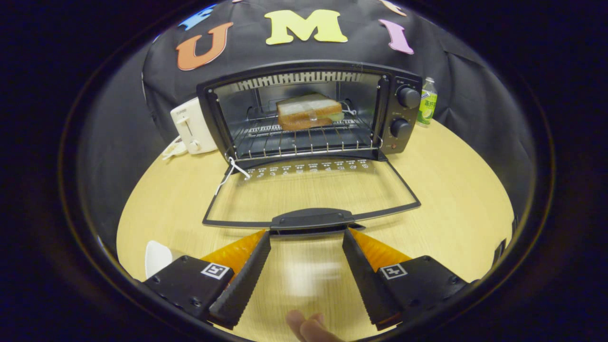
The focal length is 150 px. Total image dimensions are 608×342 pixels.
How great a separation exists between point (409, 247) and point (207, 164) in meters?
0.38

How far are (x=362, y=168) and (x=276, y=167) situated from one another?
140 millimetres

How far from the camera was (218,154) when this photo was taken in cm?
30.1

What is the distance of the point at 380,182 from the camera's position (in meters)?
0.21

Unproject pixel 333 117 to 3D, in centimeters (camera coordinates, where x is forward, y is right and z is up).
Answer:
(22.8, 4.1, 10.4)

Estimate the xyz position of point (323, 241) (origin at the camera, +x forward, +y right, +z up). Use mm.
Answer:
(152, 17, -85)

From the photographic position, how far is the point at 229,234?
0.15m

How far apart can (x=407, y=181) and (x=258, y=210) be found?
9.05 inches

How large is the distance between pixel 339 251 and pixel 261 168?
0.19m

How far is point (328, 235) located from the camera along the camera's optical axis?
0.510 ft

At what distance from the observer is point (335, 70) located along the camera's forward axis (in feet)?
0.48

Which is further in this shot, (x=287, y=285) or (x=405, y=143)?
(x=405, y=143)

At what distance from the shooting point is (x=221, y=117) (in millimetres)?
186

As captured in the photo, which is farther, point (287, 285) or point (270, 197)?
point (270, 197)

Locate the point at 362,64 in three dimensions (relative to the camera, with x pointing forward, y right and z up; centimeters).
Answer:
(13.6, 6.9, 16.0)

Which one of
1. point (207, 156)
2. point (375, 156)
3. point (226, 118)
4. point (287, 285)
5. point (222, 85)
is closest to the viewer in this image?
point (287, 285)

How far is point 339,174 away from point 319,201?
6.3 cm

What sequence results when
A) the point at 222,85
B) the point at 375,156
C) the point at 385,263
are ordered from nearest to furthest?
the point at 385,263 < the point at 222,85 < the point at 375,156

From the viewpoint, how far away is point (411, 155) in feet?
0.88

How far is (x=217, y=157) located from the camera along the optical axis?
0.952 ft

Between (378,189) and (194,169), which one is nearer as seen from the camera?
(378,189)

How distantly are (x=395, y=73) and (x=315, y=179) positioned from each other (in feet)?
0.72

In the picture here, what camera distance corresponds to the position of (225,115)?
0.19 m
